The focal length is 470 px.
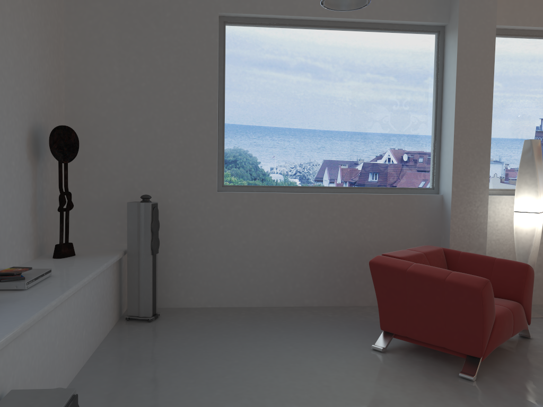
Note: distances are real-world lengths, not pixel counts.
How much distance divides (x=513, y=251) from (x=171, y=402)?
4.03 m

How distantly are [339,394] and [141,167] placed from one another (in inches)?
115

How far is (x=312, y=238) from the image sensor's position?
494 cm

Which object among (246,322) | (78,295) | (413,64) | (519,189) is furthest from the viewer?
(413,64)

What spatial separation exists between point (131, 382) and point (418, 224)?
329 cm

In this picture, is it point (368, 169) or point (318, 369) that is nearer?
point (318, 369)

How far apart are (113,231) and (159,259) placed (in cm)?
54

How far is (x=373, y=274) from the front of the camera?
3.82 metres

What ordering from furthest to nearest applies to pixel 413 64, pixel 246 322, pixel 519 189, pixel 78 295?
pixel 413 64 → pixel 519 189 → pixel 246 322 → pixel 78 295

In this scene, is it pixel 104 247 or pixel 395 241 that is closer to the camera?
pixel 104 247

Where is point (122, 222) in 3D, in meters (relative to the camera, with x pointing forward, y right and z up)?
(4.76, -1.51, -0.19)

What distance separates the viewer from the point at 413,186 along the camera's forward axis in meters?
5.13

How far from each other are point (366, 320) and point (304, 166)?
1695 mm

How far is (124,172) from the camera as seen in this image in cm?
473

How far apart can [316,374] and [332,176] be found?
233 cm

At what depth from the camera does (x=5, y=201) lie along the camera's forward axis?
3.43 meters

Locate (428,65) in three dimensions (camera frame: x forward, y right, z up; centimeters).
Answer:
(506, 169, 149)

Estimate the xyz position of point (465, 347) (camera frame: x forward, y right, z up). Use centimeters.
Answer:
(335, 138, -103)

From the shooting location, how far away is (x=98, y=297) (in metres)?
3.74

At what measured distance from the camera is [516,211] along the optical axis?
474cm

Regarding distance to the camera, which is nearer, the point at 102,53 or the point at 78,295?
the point at 78,295

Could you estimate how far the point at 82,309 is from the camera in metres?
3.35

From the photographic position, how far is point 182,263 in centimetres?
484
